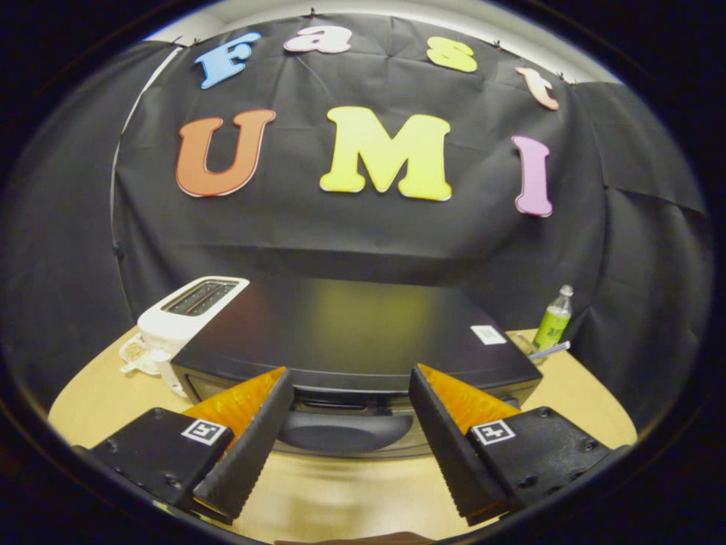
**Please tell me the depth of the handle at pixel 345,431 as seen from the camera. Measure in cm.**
~11.1 cm

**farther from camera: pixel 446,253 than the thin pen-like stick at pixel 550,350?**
Yes

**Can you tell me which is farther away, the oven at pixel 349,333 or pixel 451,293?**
Pixel 451,293

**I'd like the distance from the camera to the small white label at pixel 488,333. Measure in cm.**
~23.3 cm

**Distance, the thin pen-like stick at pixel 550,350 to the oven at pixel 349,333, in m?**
~0.337 m

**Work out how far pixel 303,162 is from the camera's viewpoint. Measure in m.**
~0.551 m

